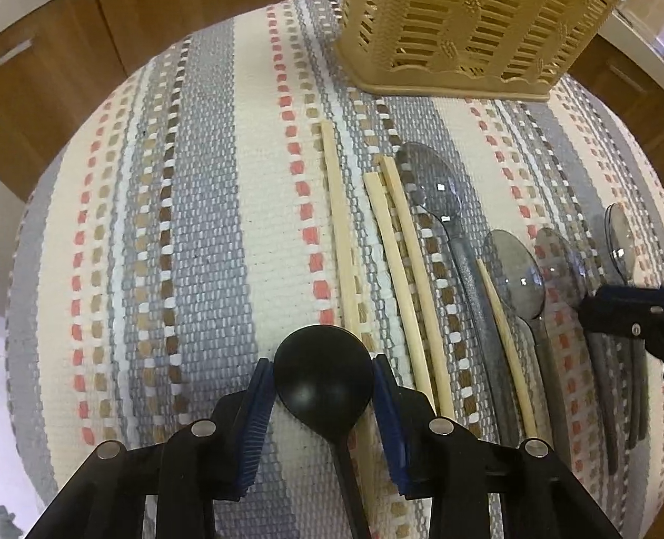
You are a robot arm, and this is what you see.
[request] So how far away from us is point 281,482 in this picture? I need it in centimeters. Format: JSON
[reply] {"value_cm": 11.3}
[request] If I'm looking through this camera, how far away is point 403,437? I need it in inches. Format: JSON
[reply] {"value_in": 2.9}
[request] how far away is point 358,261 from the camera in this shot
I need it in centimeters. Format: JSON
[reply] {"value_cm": 14.7}
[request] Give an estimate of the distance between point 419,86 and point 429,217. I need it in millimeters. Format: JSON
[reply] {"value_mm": 98}
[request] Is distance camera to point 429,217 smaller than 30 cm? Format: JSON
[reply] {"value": true}
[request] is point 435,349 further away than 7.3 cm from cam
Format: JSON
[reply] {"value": true}
